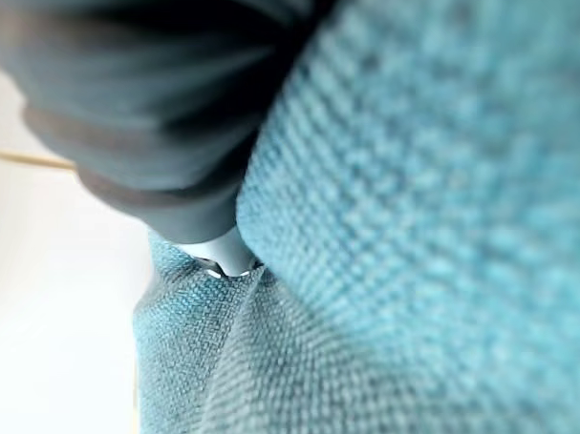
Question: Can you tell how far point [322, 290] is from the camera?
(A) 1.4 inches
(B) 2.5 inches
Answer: B

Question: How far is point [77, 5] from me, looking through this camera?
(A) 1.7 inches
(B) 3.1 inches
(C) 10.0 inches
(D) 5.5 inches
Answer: A

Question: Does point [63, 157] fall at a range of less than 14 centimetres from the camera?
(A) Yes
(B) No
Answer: A

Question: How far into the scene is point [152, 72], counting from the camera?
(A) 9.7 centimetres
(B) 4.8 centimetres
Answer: B

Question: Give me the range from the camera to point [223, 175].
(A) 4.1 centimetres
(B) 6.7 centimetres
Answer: B

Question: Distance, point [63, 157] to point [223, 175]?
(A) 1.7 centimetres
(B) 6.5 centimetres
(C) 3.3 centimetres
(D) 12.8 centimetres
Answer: C

